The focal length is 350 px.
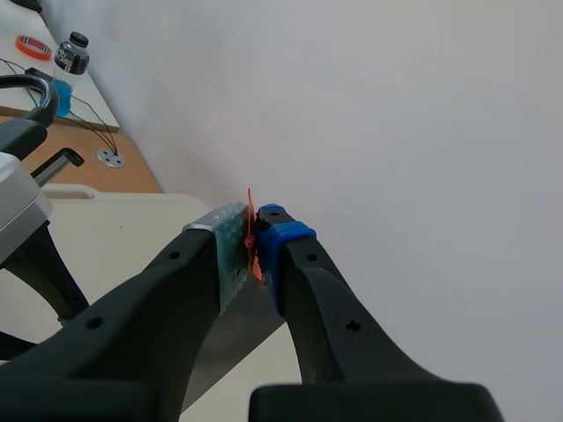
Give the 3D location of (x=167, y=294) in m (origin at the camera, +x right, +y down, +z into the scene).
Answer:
(-0.027, 0.019, 0.078)

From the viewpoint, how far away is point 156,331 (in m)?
0.074

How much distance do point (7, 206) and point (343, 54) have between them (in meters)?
0.625

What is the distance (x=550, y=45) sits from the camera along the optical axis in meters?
0.479

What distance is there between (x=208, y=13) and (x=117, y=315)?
940 mm

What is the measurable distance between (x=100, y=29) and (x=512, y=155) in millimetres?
1243

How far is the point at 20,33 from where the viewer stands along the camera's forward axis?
3.494ft

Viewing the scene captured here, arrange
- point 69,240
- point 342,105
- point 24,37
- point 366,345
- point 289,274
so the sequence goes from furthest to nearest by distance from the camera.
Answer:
point 24,37 → point 342,105 → point 69,240 → point 289,274 → point 366,345

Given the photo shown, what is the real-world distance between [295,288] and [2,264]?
0.473 feet

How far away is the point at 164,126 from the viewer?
0.956m

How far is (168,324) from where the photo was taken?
79mm

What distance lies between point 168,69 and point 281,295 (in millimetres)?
980

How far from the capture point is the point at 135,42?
3.336 feet

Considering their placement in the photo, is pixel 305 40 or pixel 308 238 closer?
pixel 308 238

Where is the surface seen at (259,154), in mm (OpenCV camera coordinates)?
(-61, -123, 774)

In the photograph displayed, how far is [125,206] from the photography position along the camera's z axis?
0.533m

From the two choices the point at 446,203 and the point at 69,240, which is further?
the point at 446,203

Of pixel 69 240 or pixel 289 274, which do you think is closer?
pixel 289 274

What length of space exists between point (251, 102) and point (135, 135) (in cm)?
46.1

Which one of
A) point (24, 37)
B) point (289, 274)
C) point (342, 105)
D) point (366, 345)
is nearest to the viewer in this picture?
point (366, 345)

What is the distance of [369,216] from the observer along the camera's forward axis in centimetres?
63.7

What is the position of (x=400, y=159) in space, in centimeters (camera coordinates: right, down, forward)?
(19.8, -8.6, 60.0)

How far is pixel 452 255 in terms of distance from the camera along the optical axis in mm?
561
